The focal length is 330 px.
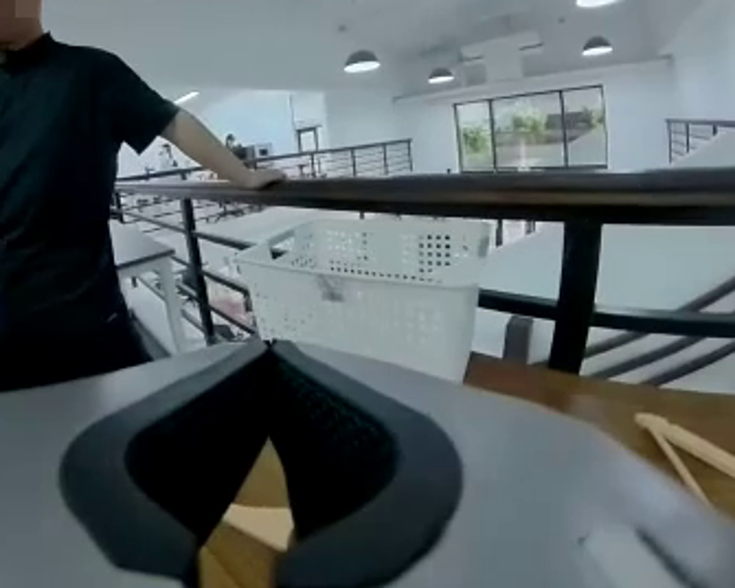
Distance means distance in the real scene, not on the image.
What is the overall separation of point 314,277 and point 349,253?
26.0cm

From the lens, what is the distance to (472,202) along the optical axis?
1.819 ft

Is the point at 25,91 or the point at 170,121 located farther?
the point at 170,121

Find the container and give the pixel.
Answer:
(365, 281)

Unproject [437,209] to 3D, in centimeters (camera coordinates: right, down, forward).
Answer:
(12.9, -14.5, 59.5)

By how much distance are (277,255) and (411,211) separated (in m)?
0.263

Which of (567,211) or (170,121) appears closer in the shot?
(567,211)

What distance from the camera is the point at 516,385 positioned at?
1.749 feet

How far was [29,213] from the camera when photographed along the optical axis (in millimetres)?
471

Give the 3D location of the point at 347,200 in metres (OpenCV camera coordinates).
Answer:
(-0.039, -0.198, 0.706)

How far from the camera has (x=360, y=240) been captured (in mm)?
651

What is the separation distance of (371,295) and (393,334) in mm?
54

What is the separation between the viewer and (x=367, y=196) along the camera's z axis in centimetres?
67.2

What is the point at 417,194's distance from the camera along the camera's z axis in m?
0.608

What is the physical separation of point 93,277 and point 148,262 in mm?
573

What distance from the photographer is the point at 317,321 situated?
17.69 inches

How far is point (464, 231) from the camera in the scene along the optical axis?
54.9 centimetres
